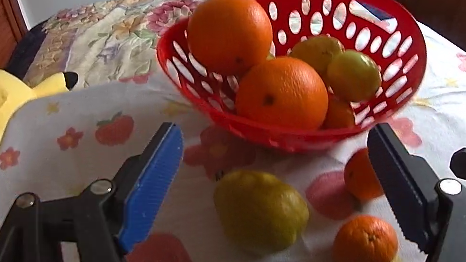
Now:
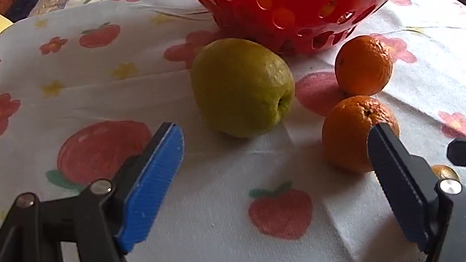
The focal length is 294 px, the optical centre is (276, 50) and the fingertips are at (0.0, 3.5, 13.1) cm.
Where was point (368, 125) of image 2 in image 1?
[371, 251]
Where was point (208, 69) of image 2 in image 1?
[232, 206]
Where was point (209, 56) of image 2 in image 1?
[232, 193]
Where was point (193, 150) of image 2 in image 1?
[223, 258]
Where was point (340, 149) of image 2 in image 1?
out of view
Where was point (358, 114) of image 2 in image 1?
[363, 242]
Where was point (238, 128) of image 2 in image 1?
[262, 249]
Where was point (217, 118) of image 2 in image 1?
[242, 242]
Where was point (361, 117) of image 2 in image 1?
[365, 245]
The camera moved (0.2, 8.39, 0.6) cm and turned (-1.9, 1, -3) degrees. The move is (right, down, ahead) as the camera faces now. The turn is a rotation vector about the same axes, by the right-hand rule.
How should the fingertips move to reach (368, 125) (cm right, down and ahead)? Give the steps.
Match in image 1: (371, 251)
Lens distortion: too large to triangulate
Estimated depth ≈ 14.6 cm
Right of the camera ≈ 4.9 cm
Down from the camera ≈ 4.0 cm
From the fingertips = (right, down, depth) - fingertips = (4.9, 4.0, 14.6) - (0.0, 3.5, 13.1) = (4.9, 0.5, 1.5) cm
Between the fingers? maybe
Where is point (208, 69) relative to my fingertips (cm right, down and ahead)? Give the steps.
Match in image 1: (232, 206)
Lens distortion: too large to triangulate
Estimated depth ≈ 16.5 cm
Right of the camera = (x - centre x) × depth / focal length = (208 - 276) × 16.5 / 294 = -3.8 cm
Down from the camera = (y - centre y) × depth / focal length = (69 - 50) × 16.5 / 294 = 1.1 cm
From the fingertips = (right, down, depth) - fingertips = (-3.8, 1.1, 16.5) - (0.0, 3.5, 13.1) = (-3.8, -2.4, 3.4) cm
Between the fingers? no
